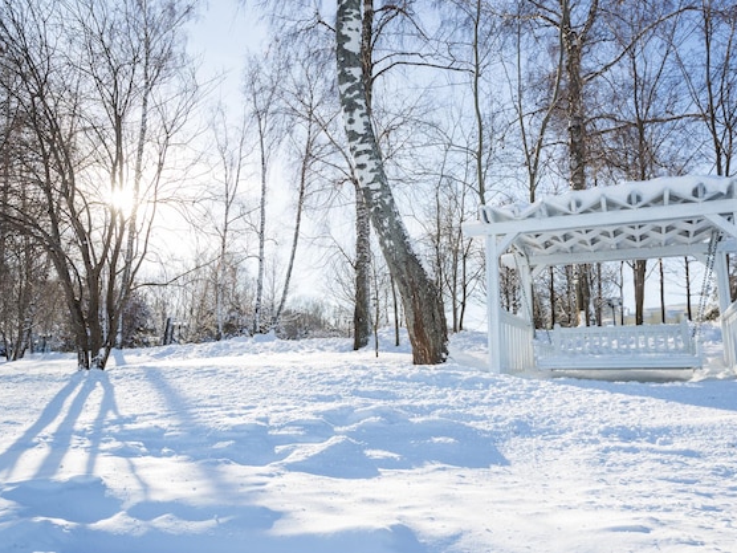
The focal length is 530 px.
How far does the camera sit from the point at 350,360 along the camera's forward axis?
7529mm

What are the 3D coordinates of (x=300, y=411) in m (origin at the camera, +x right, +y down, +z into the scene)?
(-0.51, 1.00, 3.95)

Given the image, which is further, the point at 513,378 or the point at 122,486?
the point at 513,378

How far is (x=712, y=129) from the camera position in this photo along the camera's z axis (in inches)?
492

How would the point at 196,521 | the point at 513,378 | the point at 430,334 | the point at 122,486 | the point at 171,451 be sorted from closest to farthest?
the point at 196,521, the point at 122,486, the point at 171,451, the point at 513,378, the point at 430,334

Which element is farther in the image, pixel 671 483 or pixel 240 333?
pixel 240 333

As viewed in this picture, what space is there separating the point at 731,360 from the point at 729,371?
35 centimetres

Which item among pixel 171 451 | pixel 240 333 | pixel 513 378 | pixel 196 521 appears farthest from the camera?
pixel 240 333

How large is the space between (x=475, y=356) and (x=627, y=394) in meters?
4.63

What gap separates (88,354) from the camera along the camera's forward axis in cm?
744

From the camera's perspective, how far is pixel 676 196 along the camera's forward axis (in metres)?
6.39

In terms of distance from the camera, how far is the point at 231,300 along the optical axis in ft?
82.7

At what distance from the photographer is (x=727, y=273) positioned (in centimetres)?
831

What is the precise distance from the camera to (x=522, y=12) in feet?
36.6

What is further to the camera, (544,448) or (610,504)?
(544,448)

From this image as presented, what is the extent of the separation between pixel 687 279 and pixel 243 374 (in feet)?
67.2

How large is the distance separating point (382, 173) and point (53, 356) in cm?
1453

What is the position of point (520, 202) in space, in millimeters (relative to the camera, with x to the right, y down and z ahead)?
(2100, -1026, 7312)

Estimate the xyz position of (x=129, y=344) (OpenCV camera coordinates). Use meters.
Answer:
(-13.24, 3.74, 29.66)

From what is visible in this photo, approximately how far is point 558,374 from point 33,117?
27.2ft

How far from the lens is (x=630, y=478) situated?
8.40 ft

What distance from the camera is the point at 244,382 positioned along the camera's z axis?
5.35 meters

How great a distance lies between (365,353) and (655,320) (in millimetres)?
27328
